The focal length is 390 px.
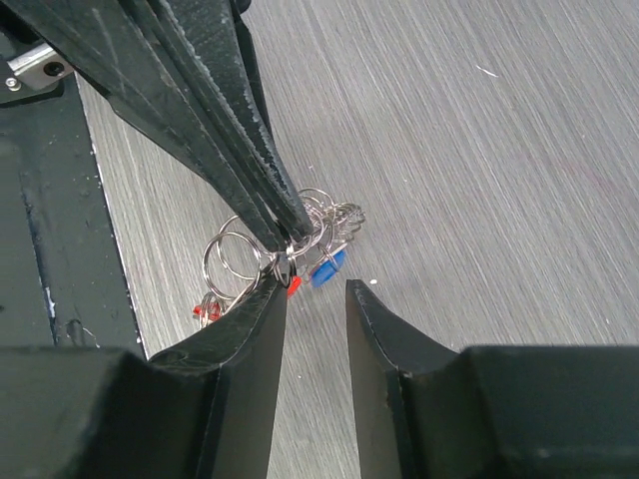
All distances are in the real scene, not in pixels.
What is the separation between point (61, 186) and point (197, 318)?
0.163 meters

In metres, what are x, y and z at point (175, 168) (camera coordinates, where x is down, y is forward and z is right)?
(-0.061, 0.337, -0.126)

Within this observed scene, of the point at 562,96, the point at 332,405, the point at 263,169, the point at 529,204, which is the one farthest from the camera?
the point at 562,96

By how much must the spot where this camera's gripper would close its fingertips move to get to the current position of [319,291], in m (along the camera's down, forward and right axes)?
(0.025, 0.172, 0.002)

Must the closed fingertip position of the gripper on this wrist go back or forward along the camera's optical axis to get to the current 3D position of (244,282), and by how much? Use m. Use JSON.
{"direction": "forward", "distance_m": 0.170}

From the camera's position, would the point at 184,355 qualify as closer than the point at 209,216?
Yes

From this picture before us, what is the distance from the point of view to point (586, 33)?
39.9 centimetres

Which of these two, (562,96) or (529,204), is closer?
(529,204)

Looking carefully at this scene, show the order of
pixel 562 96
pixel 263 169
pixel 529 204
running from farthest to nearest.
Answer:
pixel 562 96 > pixel 529 204 > pixel 263 169

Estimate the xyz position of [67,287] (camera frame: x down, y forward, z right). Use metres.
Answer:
(0.039, 0.308, -0.202)

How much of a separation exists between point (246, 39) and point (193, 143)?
0.203 feet

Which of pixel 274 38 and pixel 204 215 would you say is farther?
pixel 274 38

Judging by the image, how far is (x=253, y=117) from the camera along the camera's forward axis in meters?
0.095

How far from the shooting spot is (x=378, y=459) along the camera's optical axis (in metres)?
0.078

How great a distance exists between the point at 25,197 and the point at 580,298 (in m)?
0.477

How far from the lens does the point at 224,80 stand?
3.53 inches

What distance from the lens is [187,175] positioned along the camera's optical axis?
0.337 metres

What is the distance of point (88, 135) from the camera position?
1.112ft

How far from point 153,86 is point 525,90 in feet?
1.291

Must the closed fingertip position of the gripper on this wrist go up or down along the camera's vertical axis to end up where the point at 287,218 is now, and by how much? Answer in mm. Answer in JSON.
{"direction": "up", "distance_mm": 24}

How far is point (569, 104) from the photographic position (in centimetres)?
37.8

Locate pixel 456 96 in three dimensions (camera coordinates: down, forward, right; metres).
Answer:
(-0.137, 0.372, 0.130)

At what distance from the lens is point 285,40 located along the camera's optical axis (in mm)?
373

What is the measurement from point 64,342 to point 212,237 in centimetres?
13.8

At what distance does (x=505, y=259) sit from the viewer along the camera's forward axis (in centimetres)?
33.8

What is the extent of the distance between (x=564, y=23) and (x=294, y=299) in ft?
1.296

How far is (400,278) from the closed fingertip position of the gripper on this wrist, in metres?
0.193
